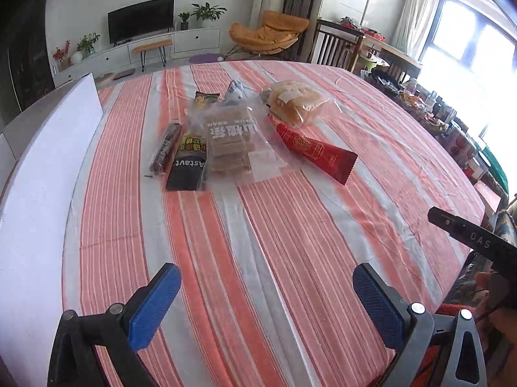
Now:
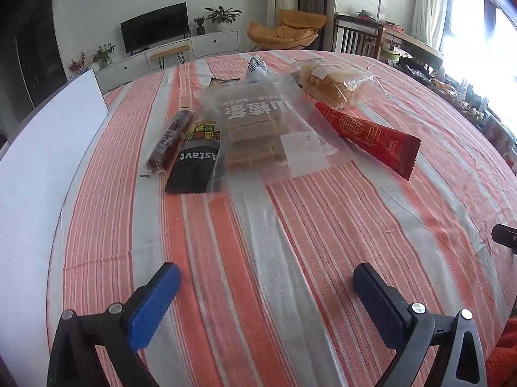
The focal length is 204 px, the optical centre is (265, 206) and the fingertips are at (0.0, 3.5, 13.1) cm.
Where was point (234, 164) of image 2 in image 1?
[216, 171]
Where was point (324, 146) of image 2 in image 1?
[278, 161]
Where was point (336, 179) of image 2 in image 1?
[287, 184]
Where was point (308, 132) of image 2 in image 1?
[268, 150]
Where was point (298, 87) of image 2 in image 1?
[266, 108]
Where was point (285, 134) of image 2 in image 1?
[251, 151]
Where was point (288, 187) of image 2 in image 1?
[252, 189]
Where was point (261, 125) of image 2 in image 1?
[235, 144]
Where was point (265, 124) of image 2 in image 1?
[238, 143]
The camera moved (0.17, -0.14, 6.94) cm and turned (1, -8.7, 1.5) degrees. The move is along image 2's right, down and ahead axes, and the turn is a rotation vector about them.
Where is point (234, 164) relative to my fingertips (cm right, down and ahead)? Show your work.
In image 1: (216, 171)
Lens distortion: too large to triangulate
Depth ≈ 14.1 cm
Right of the camera = (x - centre x) · depth / focal length = (234 - 265) · 14.1 / 204 = -2.1 cm
Down from the camera = (y - centre y) · depth / focal length = (164 - 206) · 14.1 / 204 = -2.9 cm
Offset = (right, down, depth) - fingertips = (-2.1, -2.9, 14.1) - (0.0, 3.5, 13.1) = (-2.1, -6.4, 1.0) cm
Between the fingers? no
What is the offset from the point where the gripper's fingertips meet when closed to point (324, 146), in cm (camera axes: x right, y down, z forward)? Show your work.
In image 1: (278, 161)
Lens distortion: too large to triangulate
Depth ≈ 14.4 cm
Right of the camera ≈ 4.4 cm
Down from the camera ≈ -4.5 cm
Offset = (right, down, depth) - fingertips = (4.4, -4.5, 14.4) - (0.0, 3.5, 13.1) = (4.4, -8.0, 1.3) cm
Between the fingers? no
